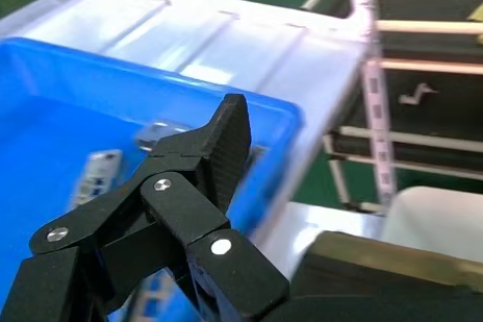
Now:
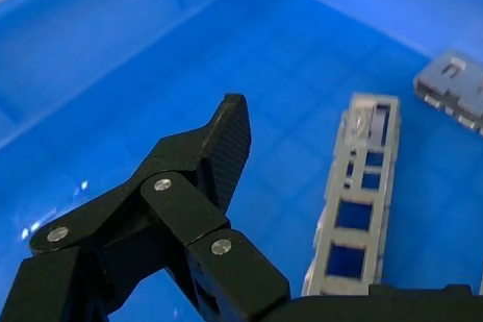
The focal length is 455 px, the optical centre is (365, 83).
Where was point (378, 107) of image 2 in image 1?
[107, 157]
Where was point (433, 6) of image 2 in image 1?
[141, 96]
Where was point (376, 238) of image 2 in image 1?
hidden
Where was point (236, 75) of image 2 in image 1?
[14, 163]
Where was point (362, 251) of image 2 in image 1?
hidden
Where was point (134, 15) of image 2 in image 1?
out of view
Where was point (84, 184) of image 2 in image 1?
out of view
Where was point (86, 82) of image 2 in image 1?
out of view
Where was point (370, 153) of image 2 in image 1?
[98, 181]
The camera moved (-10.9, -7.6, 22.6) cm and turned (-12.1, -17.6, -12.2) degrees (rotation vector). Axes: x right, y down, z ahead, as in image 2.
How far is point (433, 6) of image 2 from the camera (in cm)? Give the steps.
Match in image 1: (141, 96)
Lens distortion: small
Corrected for the turn = (141, 96) rotated by (12.1, 17.6, 12.2) degrees = (304, -28)
Disparity in x = 304 - 433 = -129 px
Pixels from centre = 304 - 365 = -61 px
Depth = (focal length · move right - pixels from centre · move ahead) / disparity = (455 · (-10.9) - (-61) · 22.6) / (-129) = (-4959.5 - (-1378.6)) / (-129) = -3580.9 / (-129) = 27.8 cm
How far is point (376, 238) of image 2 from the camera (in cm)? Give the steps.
Match in image 1: hidden, so can't triangulate
Depth ≈ 19.3 cm
